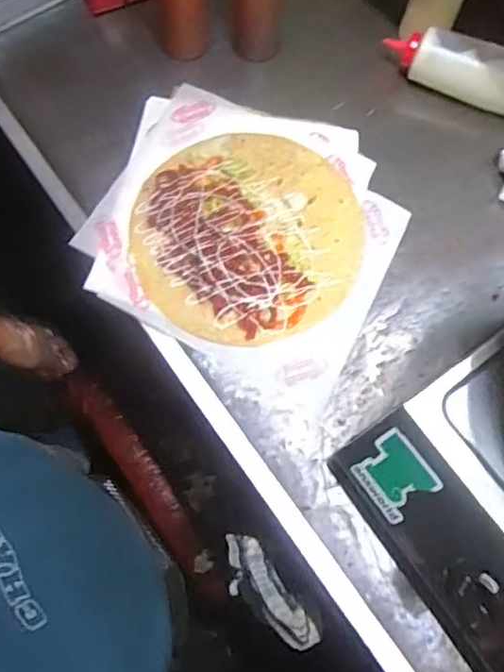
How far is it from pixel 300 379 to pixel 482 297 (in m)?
0.215

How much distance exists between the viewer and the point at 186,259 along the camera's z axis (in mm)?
594

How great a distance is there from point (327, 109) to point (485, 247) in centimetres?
24.7

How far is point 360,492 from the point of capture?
508 mm

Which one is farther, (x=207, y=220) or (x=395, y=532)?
(x=207, y=220)

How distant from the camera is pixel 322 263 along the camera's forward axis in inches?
23.98

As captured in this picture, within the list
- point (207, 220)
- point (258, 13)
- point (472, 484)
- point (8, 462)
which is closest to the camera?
point (8, 462)

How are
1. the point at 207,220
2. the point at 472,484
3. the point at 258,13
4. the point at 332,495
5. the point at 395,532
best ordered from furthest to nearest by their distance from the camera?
the point at 258,13 > the point at 207,220 > the point at 332,495 > the point at 395,532 > the point at 472,484

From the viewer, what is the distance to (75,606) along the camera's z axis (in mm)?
363

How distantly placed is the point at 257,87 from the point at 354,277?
28.0 centimetres

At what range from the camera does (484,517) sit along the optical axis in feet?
1.433

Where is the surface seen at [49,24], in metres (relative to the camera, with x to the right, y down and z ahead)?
(-0.269, -0.416, 0.725)

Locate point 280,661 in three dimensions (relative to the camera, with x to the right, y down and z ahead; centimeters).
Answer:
(6.8, 78.7, 145.0)

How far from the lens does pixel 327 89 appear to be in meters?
0.689

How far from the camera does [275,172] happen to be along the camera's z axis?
64.0 centimetres

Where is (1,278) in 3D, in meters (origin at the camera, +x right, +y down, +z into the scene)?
(-0.834, -0.192, 1.855)

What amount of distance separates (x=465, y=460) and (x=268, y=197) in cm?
33.6

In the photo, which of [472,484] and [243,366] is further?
[243,366]

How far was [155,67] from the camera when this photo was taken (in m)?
0.680

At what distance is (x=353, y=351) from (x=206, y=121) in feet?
1.056

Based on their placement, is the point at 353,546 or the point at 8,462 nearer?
the point at 8,462

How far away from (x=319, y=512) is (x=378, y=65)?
558 mm

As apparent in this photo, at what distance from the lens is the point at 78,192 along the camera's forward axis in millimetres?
643
